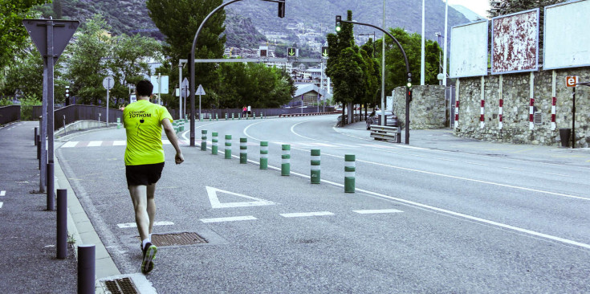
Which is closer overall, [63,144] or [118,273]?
[118,273]

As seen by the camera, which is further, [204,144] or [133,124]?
[204,144]

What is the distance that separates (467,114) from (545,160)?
14.7 metres

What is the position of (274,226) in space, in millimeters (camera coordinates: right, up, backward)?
(-273, -1044, -8477)

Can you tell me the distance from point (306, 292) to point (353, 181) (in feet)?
22.5

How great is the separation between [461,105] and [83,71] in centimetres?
5371

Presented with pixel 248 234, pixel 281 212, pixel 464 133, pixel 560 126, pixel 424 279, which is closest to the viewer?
pixel 424 279

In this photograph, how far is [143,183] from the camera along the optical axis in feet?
21.4

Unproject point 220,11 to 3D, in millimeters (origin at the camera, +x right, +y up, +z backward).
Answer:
(-8261, 14967, -71750)

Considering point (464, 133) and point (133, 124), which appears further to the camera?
point (464, 133)

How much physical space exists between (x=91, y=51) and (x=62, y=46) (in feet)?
236

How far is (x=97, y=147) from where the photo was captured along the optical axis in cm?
2509

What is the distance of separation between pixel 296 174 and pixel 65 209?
966 centimetres

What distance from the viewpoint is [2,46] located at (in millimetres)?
25031

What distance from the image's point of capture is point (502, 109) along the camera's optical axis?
33594 millimetres

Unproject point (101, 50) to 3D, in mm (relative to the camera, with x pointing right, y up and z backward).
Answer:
(-23421, 11711, -78500)

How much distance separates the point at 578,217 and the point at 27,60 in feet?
259

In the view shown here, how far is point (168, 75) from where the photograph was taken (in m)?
74.5

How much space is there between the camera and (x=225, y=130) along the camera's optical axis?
46531 mm

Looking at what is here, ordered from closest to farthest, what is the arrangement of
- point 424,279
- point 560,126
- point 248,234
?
point 424,279
point 248,234
point 560,126

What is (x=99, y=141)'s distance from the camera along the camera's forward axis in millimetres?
28812

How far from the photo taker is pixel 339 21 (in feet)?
111

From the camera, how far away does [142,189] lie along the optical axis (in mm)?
6578
